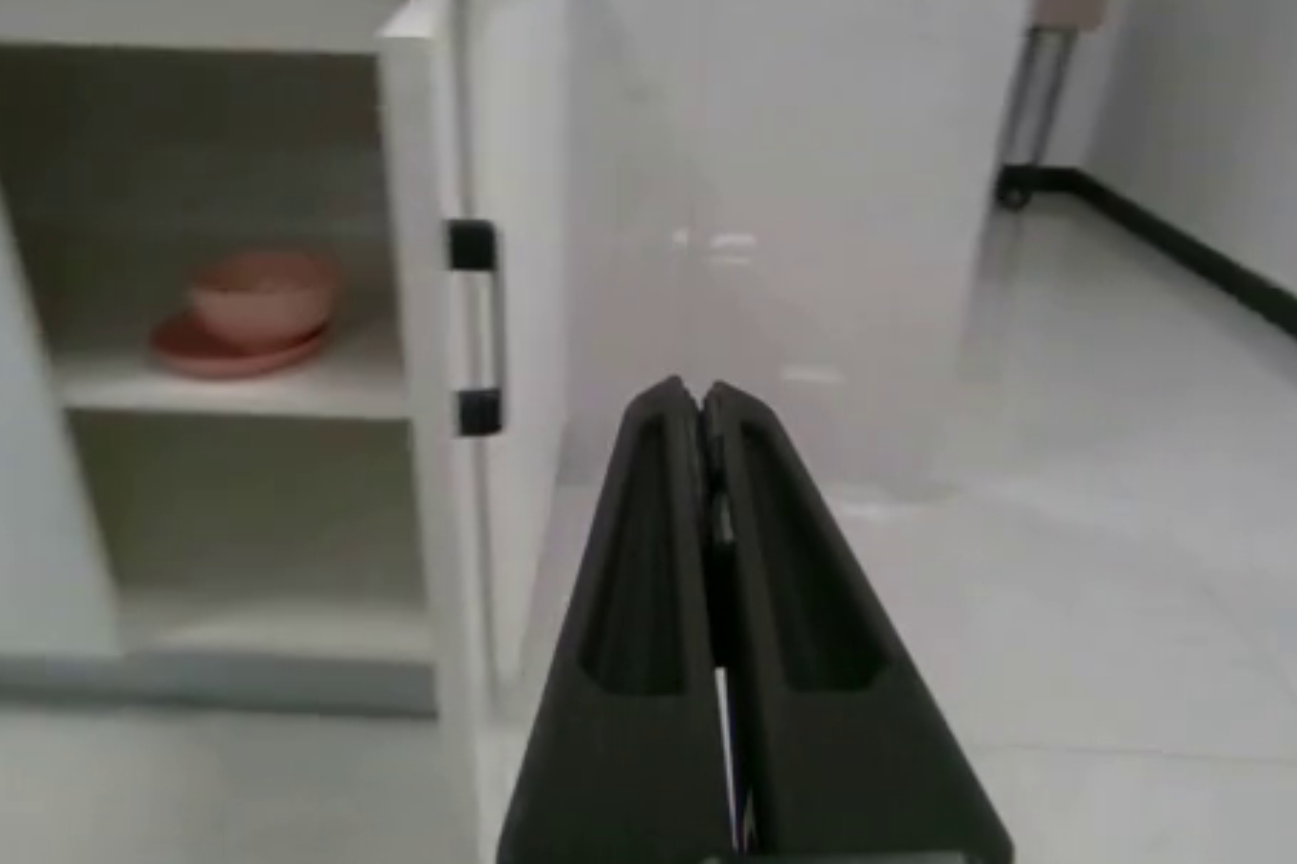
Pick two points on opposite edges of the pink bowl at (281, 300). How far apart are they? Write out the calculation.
Actual size: about 12.7 cm
Opposite edges: (192, 300), (334, 300)
Size in pixels = 334 - 192 = 142 px
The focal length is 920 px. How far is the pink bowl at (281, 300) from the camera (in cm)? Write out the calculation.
Depth = focal length * actual size / size in pixels = 920 * 12.7 / 142 = 82.3 cm
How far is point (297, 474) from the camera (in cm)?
115.7
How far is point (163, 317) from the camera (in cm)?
94.5
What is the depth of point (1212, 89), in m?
2.14
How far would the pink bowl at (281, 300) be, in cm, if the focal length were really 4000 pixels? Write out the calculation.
Depth = focal length * actual size / size in pixels = 4000 * 12.7 / 142 = 357.7 cm
